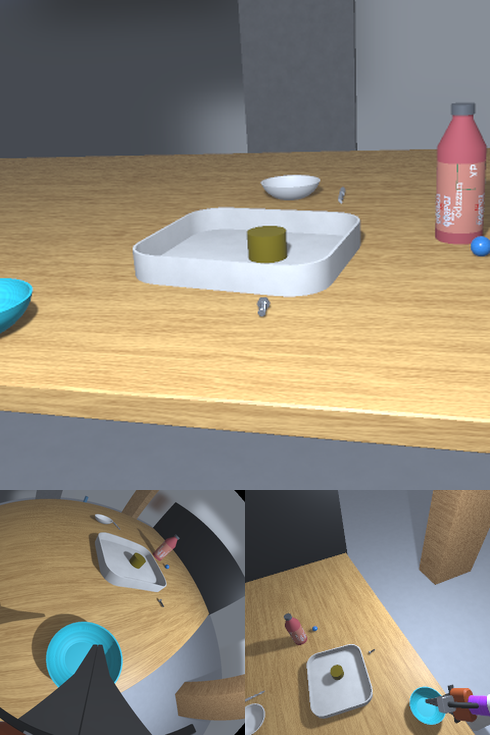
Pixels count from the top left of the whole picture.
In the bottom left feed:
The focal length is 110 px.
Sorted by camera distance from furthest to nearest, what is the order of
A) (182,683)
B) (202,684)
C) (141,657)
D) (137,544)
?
(182,683), (202,684), (137,544), (141,657)

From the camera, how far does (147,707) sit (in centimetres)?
82.7

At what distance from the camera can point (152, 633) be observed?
297 millimetres

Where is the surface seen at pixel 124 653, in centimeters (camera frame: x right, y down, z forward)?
(0.7, 8.9, 23.0)

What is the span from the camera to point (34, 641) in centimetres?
14.2

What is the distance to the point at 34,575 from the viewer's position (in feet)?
0.591

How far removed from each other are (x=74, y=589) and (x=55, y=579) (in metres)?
0.052

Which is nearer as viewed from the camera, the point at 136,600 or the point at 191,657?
the point at 136,600

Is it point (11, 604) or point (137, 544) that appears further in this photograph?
point (137, 544)

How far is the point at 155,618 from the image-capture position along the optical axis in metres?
0.329

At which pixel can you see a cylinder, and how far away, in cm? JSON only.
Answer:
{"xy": [137, 560], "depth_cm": 35.0}

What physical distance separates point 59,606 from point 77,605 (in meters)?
0.037

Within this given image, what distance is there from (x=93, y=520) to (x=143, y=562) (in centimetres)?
37.7

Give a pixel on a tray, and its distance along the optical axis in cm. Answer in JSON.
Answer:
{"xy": [122, 566], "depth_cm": 34.1}

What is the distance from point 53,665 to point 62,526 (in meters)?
0.471

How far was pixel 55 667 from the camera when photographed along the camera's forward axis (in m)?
0.133

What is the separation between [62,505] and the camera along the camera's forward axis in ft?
1.222

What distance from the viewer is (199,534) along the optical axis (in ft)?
2.257

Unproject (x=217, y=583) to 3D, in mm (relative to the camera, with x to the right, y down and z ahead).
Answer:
(863, -249, 702)

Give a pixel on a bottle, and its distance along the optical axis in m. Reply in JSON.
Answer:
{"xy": [166, 548], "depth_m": 0.473}

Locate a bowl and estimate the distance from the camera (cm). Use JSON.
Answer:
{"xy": [77, 647], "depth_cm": 17.8}
